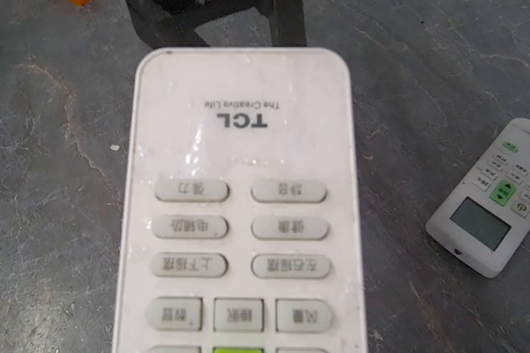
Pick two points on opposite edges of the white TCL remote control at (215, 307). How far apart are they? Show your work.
Physical span ≈ 5.4 cm
Endpoints: (116, 307), (363, 307)
Apparent span = 363 - 116 = 247 px
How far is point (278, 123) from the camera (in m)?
0.10
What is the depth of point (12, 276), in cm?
30.8
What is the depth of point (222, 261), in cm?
9.3
